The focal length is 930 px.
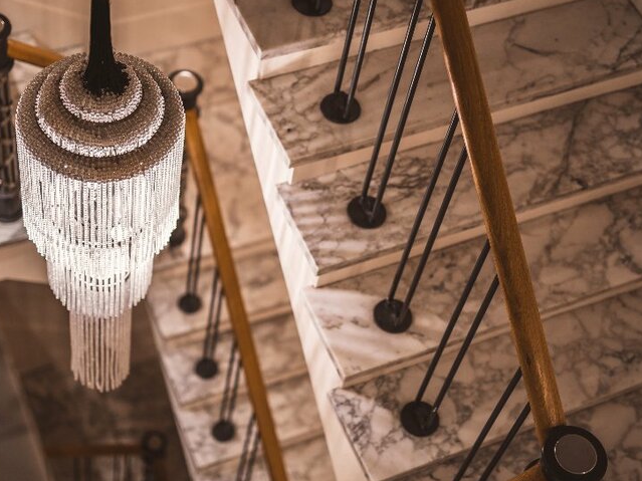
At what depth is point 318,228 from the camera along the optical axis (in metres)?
3.04

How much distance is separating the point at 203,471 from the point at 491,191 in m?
2.80

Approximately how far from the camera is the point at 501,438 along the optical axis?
3.23m

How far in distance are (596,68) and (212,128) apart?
2147 mm

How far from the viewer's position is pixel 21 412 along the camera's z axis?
77cm

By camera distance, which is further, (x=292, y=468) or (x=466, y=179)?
(x=292, y=468)

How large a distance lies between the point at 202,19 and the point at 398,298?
2394 mm

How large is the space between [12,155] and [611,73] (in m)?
2.37

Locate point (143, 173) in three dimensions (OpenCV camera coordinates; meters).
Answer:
(-0.39, -0.15, 2.04)

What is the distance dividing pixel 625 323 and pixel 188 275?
1863 mm

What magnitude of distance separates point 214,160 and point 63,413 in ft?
9.20

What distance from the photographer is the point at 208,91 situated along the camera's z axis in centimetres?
496

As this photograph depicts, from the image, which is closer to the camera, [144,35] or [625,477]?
[625,477]

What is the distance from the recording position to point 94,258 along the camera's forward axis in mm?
2285

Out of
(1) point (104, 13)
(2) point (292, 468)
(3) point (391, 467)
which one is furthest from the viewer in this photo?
(2) point (292, 468)

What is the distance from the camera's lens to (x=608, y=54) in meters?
3.42

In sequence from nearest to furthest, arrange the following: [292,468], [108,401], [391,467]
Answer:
[391,467] → [292,468] → [108,401]

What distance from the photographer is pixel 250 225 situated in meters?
4.55

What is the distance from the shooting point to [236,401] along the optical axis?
459cm

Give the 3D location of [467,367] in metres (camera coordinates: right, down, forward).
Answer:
(0.51, 0.44, 3.30)

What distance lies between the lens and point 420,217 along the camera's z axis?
2.74 meters

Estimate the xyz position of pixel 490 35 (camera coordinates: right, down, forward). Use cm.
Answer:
(62, -75, 343)

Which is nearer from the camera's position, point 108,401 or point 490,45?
point 490,45
